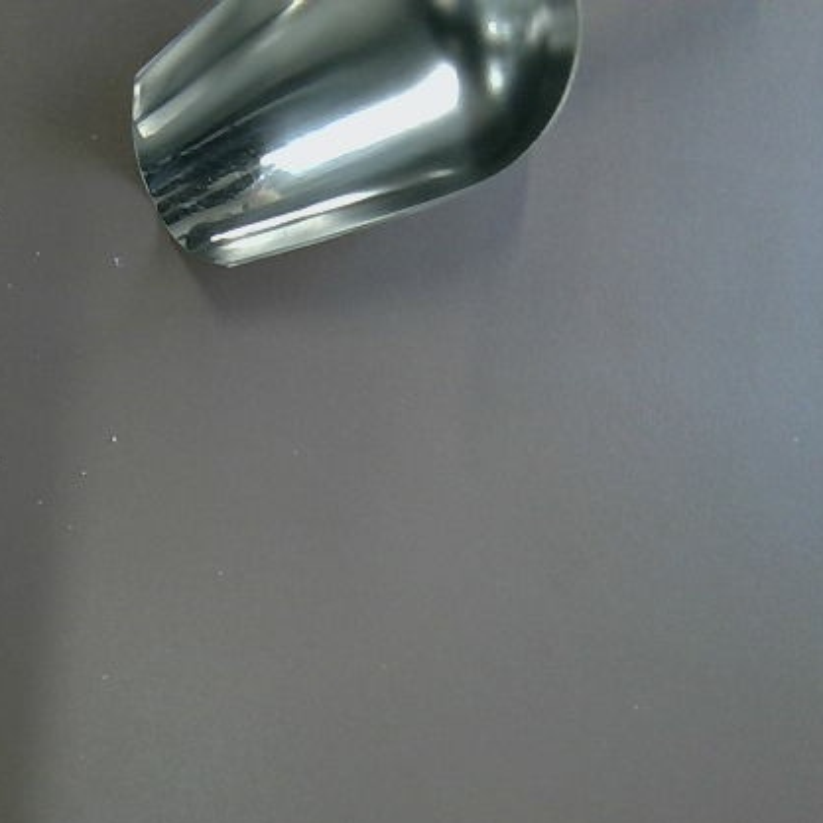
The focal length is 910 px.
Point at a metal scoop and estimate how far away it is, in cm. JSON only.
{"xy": [355, 109], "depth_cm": 29.7}
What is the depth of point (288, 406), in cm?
32.9
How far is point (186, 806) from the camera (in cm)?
34.0
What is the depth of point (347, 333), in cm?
32.8
